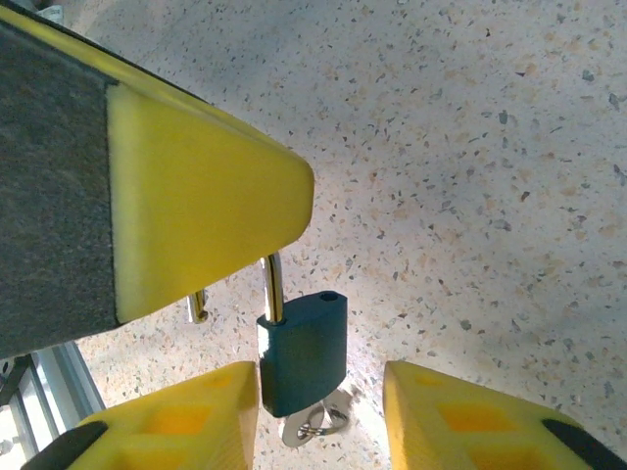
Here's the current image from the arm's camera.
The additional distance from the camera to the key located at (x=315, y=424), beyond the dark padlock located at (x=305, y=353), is 59mm.
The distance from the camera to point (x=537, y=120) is 129mm.
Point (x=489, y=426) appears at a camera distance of 69mm.
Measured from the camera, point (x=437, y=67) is 150mm away.
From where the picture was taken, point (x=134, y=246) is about 55mm away.
